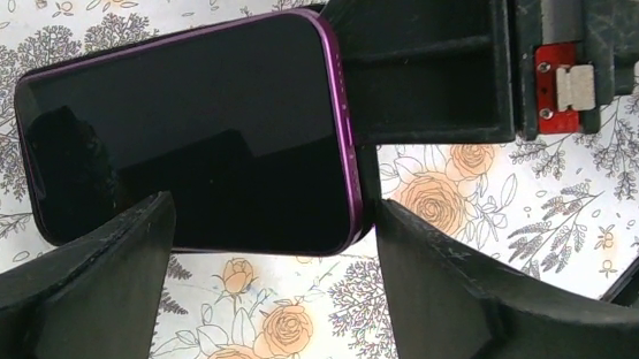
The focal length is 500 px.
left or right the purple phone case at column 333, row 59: right
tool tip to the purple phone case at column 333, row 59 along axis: 0.021 meters
